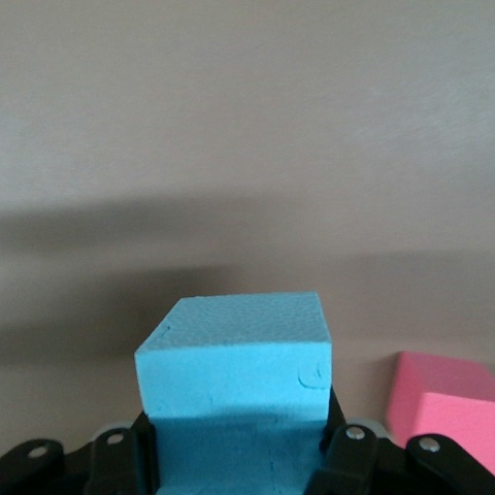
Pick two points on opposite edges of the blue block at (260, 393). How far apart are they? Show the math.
Physical size ≈ 5.5 cm
Edge pixels: (141, 397), (329, 392)
Size in pixels = √((329 − 141)² + (397 − 392)²) = 188 px
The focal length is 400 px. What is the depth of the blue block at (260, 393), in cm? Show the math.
Depth = focal length × physical size ÷ size in pixels = 400 × 5.5 ÷ 188 = 11.7 cm
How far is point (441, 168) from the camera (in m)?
0.27
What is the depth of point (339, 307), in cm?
30.0
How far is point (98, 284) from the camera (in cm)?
31.0
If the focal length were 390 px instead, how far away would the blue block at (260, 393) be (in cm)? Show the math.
Depth = focal length × physical size ÷ size in pixels = 390 × 5.5 ÷ 188 = 11.4 cm
